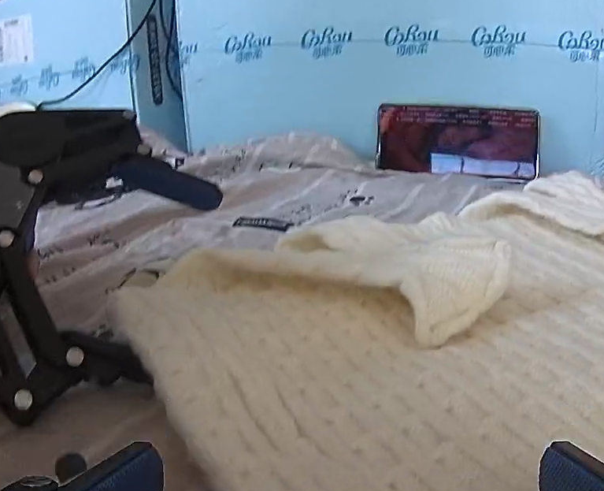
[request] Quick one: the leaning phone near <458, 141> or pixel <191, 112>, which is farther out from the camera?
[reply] Pixel <191, 112>.
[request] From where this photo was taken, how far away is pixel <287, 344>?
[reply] About 0.23 metres.
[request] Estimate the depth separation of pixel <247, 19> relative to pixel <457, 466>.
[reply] About 0.42 metres.
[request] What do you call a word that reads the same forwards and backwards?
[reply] A palindrome
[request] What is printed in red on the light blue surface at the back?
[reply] The repeated lettering on the light blue surface is darker blue, not red.
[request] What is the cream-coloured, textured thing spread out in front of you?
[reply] It is a piece of knitted fabric, which looks like a garment such as a sweater.
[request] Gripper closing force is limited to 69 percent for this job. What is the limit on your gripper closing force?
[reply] The gripper closing force is limited to 69 percent.
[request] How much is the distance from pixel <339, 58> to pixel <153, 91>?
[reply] About 0.25 metres.
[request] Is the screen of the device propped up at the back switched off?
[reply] No, its screen is lit and showing a picture.
